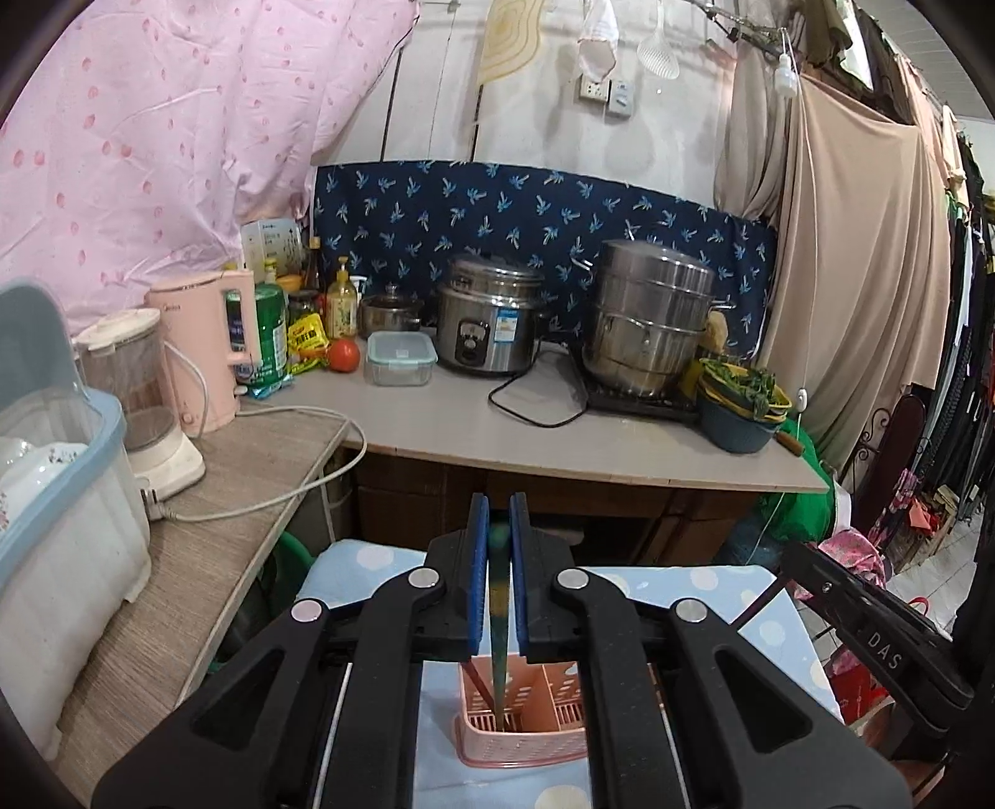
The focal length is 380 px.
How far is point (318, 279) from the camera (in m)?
0.918
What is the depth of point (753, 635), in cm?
35.4
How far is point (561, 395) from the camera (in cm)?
87.4
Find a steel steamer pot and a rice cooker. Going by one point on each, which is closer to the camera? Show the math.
Steel steamer pot: pixel (651, 307), depth ≈ 72.3 cm
Rice cooker: pixel (489, 299), depth ≈ 81.0 cm
Depths: 72.3 < 81.0
Closer: steel steamer pot
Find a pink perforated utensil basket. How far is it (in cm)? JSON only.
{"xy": [544, 709], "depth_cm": 22.2}
